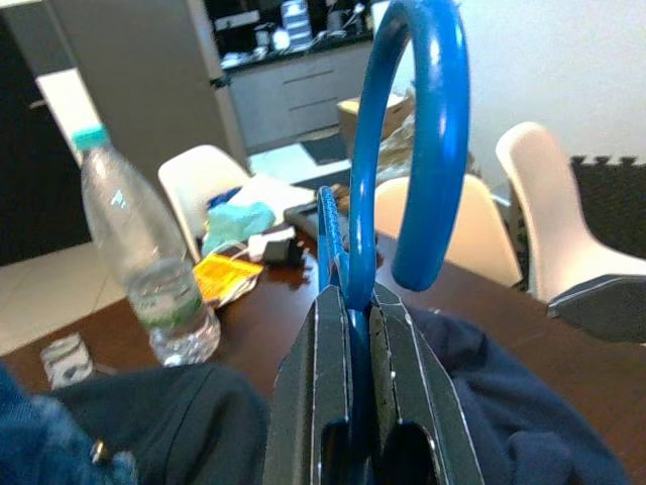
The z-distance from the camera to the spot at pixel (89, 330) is 21.5 inches.
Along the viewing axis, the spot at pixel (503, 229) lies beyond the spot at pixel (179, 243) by 12.7 inches.
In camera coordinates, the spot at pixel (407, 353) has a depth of 3.1 inches.
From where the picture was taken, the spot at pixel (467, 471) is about 2.4 inches away.
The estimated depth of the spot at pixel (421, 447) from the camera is 2.5 inches.
